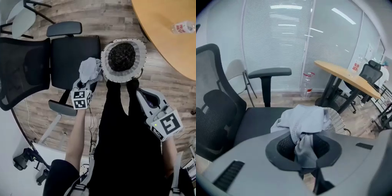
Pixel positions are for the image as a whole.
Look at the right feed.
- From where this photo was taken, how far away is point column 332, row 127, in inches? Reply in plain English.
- The estimated depth of point column 332, row 127 from the camera is 20.0 in.
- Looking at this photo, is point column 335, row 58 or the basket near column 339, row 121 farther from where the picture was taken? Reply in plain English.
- Ranking point column 335, row 58 and the basket near column 339, row 121 by depth, the farther comes out as point column 335, row 58.
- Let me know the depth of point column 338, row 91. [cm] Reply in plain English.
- The z-distance from the camera to point column 338, row 91 is 101.2 cm.
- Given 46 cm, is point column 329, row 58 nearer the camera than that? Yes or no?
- No.
